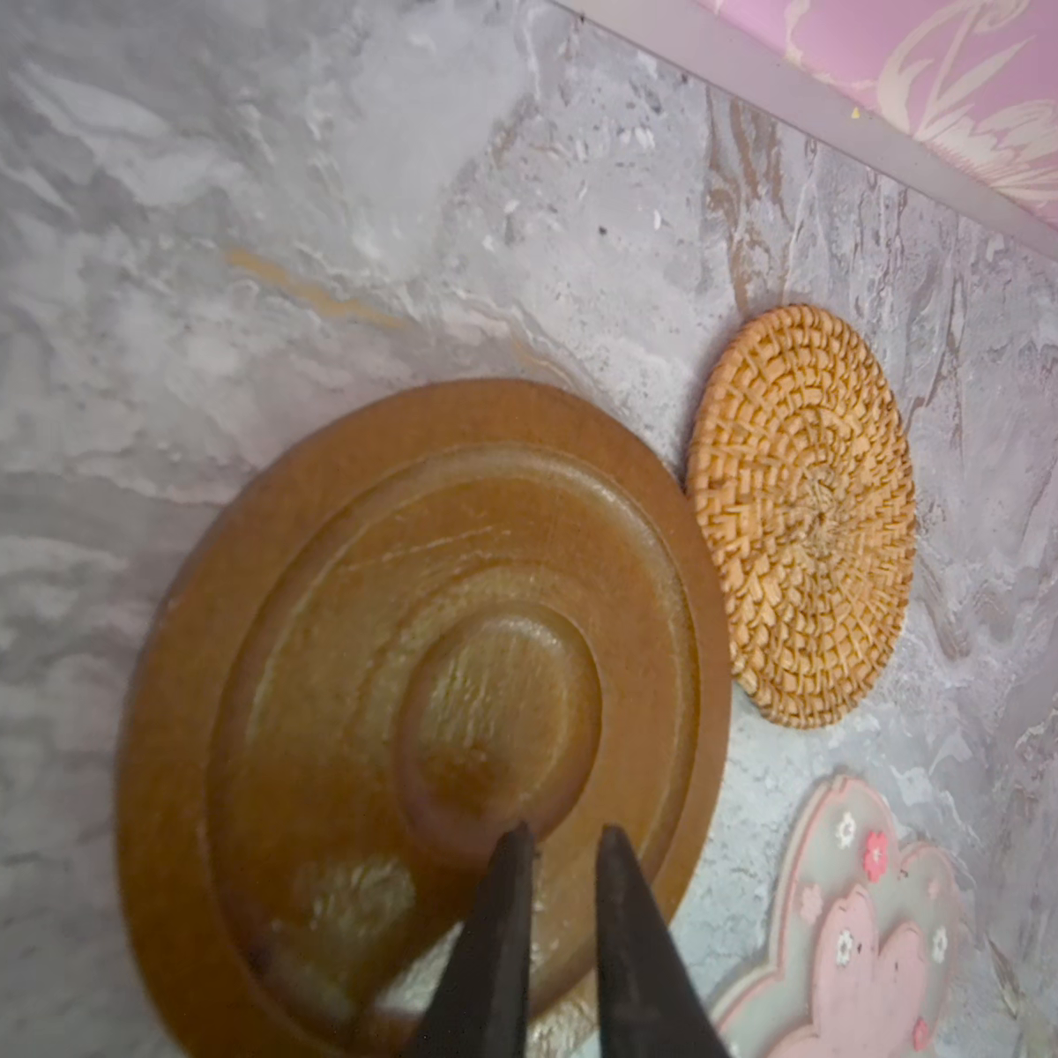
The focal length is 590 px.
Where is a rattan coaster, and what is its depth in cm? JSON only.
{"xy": [798, 450], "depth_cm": 16.0}
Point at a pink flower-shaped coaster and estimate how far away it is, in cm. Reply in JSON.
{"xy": [845, 989], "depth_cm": 17.4}
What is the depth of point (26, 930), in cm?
7.0
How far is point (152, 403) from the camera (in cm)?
7.8
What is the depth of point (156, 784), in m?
0.07
